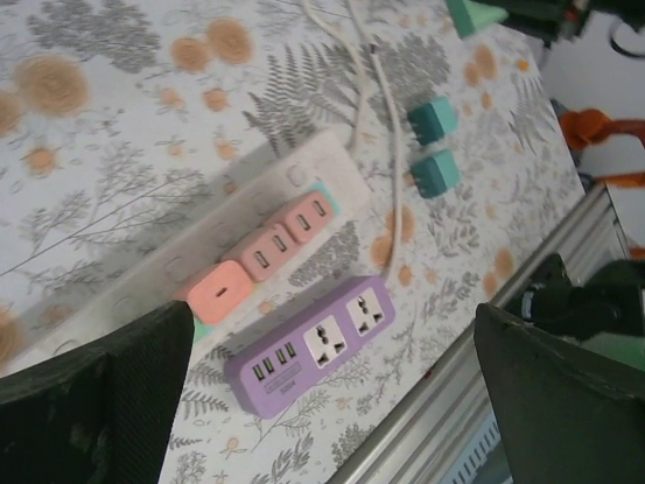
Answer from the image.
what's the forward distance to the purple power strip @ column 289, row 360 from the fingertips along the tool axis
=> 8.5 centimetres.
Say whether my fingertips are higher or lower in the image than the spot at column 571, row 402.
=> Higher.
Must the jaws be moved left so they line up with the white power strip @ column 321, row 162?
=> Yep.
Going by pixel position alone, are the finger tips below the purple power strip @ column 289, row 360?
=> Nope.
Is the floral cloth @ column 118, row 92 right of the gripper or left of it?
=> Left.
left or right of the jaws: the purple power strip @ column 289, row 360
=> Left.
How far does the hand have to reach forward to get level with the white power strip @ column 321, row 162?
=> 23.2 centimetres.
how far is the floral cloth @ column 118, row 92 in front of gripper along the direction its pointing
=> 22.2 centimetres.
